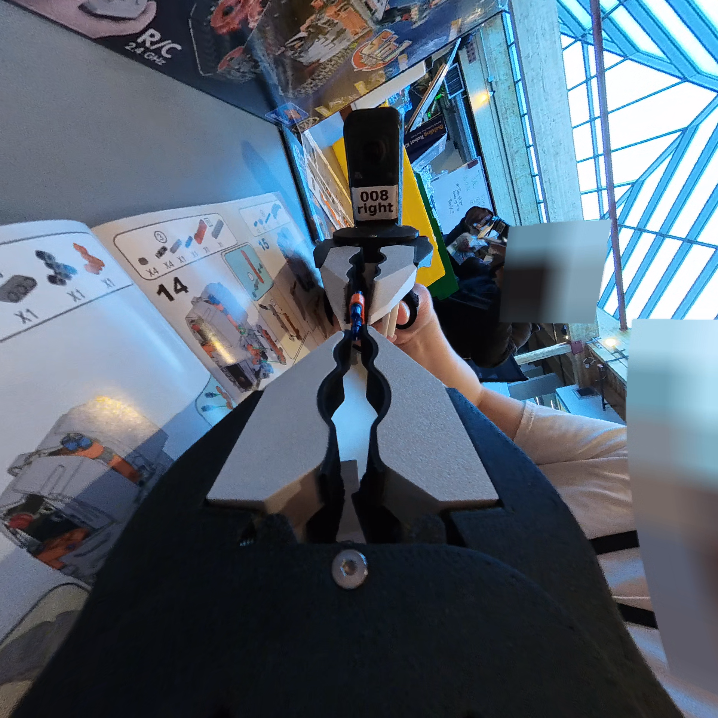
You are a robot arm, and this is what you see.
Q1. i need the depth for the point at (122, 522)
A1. ~8.0 cm

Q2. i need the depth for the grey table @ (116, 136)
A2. ~13.0 cm

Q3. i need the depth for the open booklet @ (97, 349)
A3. ~8.4 cm

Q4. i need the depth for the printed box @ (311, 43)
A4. ~19.4 cm

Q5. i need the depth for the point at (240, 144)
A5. ~22.4 cm

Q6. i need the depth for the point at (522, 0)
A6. ~454.5 cm

